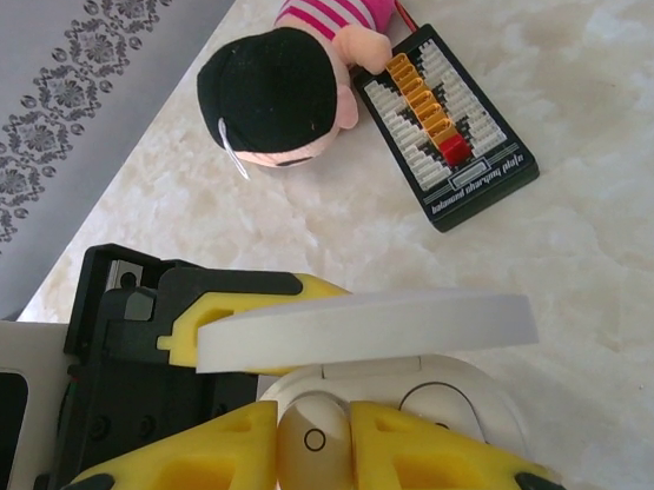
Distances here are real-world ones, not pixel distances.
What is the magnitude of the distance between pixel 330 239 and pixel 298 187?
0.059 meters

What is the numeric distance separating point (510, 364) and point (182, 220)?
0.312 meters

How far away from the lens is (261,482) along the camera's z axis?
0.204 feet

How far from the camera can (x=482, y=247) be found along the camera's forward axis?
0.913 ft

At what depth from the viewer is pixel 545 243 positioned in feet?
0.855

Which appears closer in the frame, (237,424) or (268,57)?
(237,424)

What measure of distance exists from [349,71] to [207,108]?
0.110m

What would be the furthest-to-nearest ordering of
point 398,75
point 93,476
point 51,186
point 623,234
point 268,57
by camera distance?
point 51,186 → point 398,75 → point 268,57 → point 623,234 → point 93,476

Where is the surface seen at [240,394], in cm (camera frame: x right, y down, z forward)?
(-3.1, 5.4, 16.5)

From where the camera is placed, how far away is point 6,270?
0.545 m

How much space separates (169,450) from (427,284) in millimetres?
235

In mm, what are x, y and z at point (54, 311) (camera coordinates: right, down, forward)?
(-299, 73, 495)

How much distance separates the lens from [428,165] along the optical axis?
29.8 cm

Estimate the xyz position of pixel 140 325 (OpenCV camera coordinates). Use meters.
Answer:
(-0.049, 0.021, 0.121)

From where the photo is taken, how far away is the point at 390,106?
0.327m

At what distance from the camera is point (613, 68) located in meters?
0.274

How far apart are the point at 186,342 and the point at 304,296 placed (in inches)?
1.27

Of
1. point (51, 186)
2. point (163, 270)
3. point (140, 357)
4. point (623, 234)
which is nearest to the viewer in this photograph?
point (140, 357)

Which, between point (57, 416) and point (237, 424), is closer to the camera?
point (237, 424)

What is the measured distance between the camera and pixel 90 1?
473 millimetres

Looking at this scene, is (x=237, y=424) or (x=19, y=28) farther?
(x=19, y=28)

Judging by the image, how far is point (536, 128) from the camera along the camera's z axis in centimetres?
28.5

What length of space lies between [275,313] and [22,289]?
625 mm
